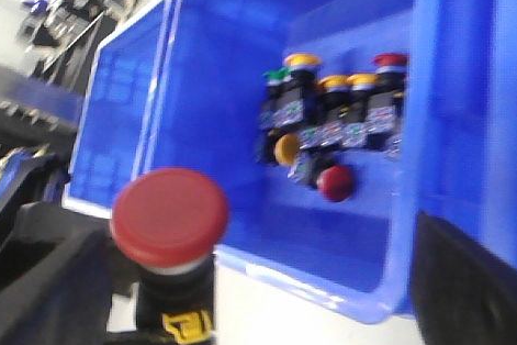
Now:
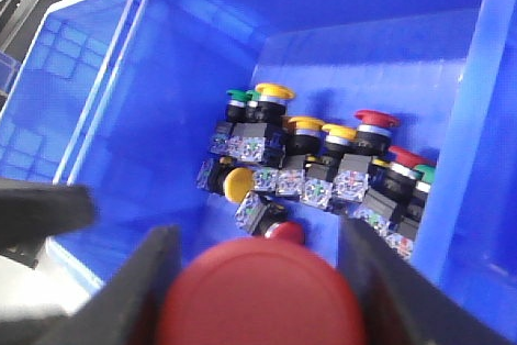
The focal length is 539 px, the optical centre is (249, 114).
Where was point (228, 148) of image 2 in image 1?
[274, 122]
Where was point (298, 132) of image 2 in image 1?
[329, 90]
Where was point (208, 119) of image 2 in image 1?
[252, 103]
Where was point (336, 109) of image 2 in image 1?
[359, 64]
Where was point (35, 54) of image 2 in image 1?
[96, 86]
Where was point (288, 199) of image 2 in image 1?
[333, 150]
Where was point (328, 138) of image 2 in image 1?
[354, 87]
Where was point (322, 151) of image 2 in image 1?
[351, 99]
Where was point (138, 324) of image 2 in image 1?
on the gripper
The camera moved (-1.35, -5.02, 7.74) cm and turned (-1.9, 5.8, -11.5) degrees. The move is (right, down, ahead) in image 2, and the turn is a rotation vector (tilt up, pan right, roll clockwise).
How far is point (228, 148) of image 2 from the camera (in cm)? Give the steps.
In image 1: (274, 122)
Lens distortion: small
With the camera's turn undone = (274, 122) rotated by (1.9, -5.8, 11.5) degrees = (219, 104)
Parallax in y = 104 - 148 = -44 px
Pixels from centre = 104 - 114 = -10 px
Depth = (focal length · move down - pixels from centre · move ahead) / parallax = (539 · (-5.02) - (-10) · 7.74) / (-44) = (-2705.78 - (-77.4)) / (-44) = -2628.38 / (-44) = 59.7 cm
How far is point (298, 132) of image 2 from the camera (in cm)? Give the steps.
In image 1: (329, 90)
Lens distortion: small
With the camera's turn undone = (329, 90) rotated by (1.9, -5.8, 11.5) degrees = (279, 83)
Parallax in y = 83 - 132 = -49 px
Pixels from centre = 83 - 114 = -31 px
Depth = (focal length · move down - pixels from centre · move ahead) / parallax = (539 · (-5.02) - (-31) · 7.74) / (-49) = (-2705.78 - (-239.94)) / (-49) = -2465.84 / (-49) = 50.3 cm
